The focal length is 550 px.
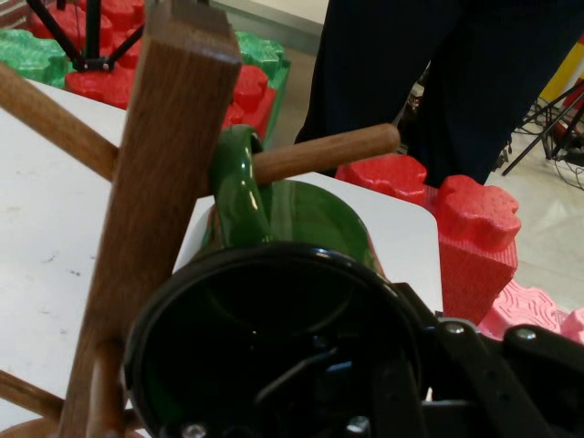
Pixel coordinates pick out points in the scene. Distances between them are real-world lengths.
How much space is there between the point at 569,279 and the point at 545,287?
12.1 centimetres

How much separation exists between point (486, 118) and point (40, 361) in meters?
0.76

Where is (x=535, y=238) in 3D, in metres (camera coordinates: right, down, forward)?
(0.803, 0.064, 1.843)

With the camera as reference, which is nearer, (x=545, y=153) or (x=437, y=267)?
(x=437, y=267)

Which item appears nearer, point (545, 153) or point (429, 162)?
point (429, 162)

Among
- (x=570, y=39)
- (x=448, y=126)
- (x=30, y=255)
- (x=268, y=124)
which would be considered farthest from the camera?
(x=268, y=124)

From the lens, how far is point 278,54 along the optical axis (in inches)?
43.55

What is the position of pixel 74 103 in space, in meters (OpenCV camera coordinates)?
(-0.271, -0.144, 0.693)

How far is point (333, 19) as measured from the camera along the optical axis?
878 mm

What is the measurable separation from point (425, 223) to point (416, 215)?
1.5cm

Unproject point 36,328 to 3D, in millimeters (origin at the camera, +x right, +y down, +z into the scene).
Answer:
(-199, 86, 435)

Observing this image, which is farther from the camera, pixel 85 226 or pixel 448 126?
pixel 448 126

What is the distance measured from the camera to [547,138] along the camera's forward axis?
2277 millimetres

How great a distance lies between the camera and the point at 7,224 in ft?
1.68

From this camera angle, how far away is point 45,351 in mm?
422

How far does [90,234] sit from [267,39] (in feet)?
2.50

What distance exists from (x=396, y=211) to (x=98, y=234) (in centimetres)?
35.3

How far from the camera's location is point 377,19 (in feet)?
2.69

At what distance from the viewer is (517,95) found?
87.2 cm

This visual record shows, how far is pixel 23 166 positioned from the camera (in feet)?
1.89

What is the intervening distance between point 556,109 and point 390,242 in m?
2.20

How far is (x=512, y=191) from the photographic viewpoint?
2052 millimetres

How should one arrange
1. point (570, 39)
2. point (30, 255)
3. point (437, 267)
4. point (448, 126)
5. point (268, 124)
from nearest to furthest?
point (30, 255)
point (437, 267)
point (570, 39)
point (448, 126)
point (268, 124)
